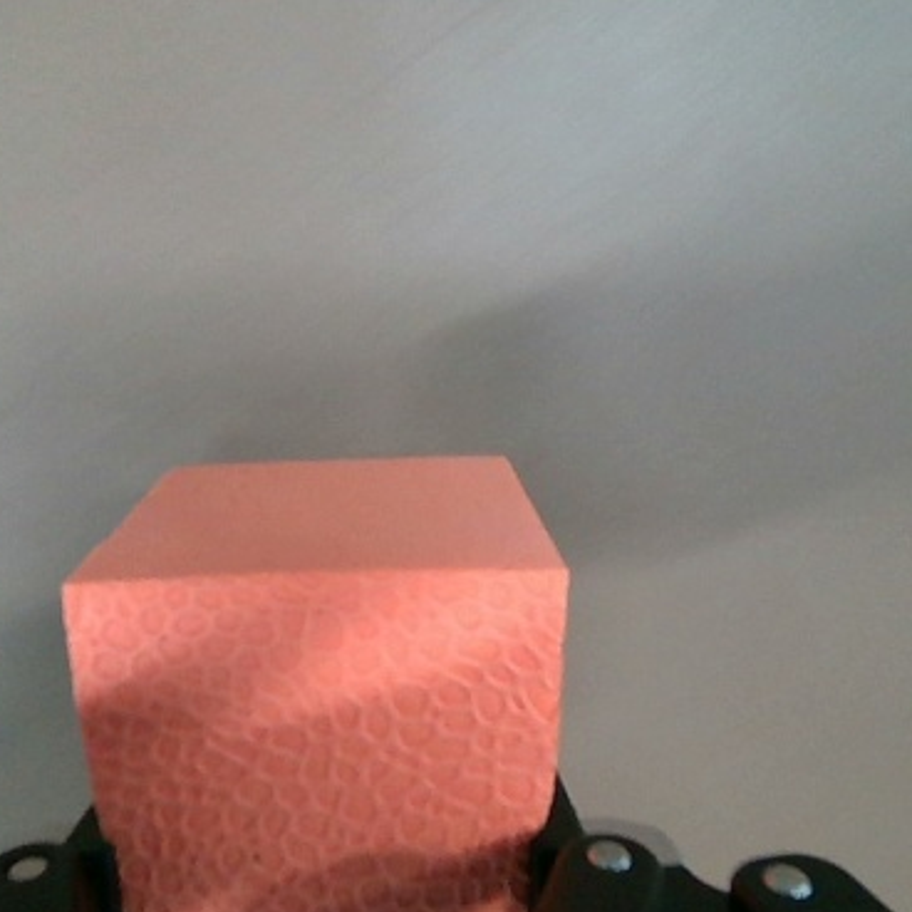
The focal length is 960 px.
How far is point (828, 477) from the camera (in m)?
0.243
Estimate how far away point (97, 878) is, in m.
0.120
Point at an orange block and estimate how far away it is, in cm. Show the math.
Location: (318, 645)
Edge pixels: (85, 731), (556, 731)
Apparent size = 556 - 85 = 471 px
Actual size ≈ 5.6 cm
Distance = focal length × actual size / apparent size = 960 × 5.6 / 471 = 11.4 cm
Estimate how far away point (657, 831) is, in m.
0.259
